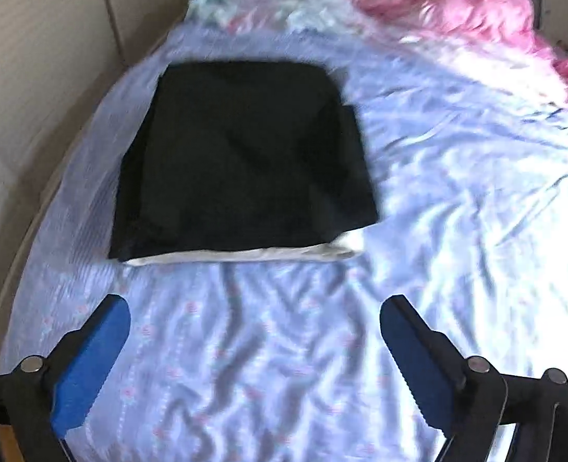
> Could you estimate how far the spot at x=429, y=163 is from the camera, in inches? Answer in JSON.
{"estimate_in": 19.9}
> Can you see whether the spot at x=84, y=90 or the spot at x=365, y=218 is farther from the camera? Answer in JSON.
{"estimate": "spot at x=84, y=90"}
> I'm trying to figure out if the spot at x=509, y=85 or the spot at x=390, y=189 is closer to the camera. Which? Answer in JSON.
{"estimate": "spot at x=390, y=189"}
> I want to know how far the spot at x=85, y=121 is from the camera. [inches] Answer in JSON.
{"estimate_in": 44.6}
> Let me know the depth of the spot at x=483, y=3. [inches] Answer in JSON.
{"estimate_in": 24.4}
> Estimate how far the spot at x=483, y=3 lies from the spot at x=365, y=218 in the physical scene. [inches] Answer in JSON.
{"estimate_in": 33.5}
> So how far is the spot at x=390, y=189 from the spot at x=429, y=163, in inches? Answer in JSON.
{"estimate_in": 4.1}
